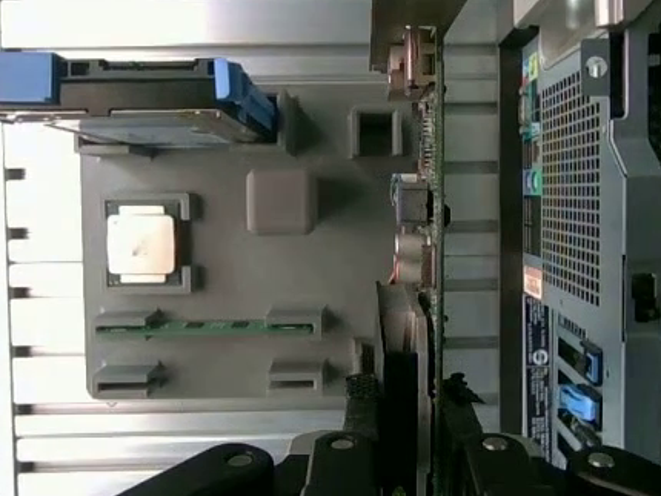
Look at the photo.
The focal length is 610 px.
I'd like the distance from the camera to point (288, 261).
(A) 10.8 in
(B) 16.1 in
(B) 16.1 in
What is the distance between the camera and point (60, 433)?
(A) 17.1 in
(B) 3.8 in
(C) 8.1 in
(A) 17.1 in
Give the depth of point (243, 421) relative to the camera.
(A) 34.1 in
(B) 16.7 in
(B) 16.7 in
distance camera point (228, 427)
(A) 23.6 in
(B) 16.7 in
(B) 16.7 in
